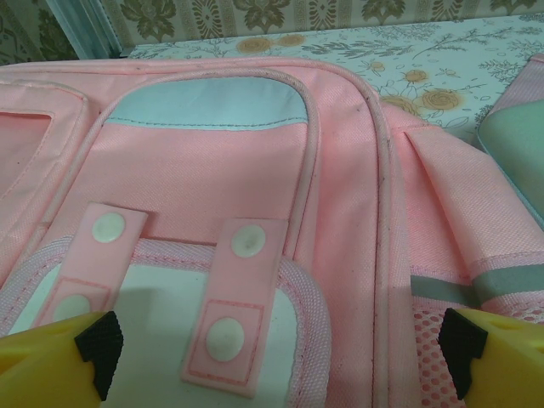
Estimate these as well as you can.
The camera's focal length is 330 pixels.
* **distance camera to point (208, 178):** 144 millimeters
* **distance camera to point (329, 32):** 360 millimeters
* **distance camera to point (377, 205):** 132 millimeters
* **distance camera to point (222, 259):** 117 millimeters
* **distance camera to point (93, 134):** 168 millimeters
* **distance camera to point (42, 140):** 173 millimeters
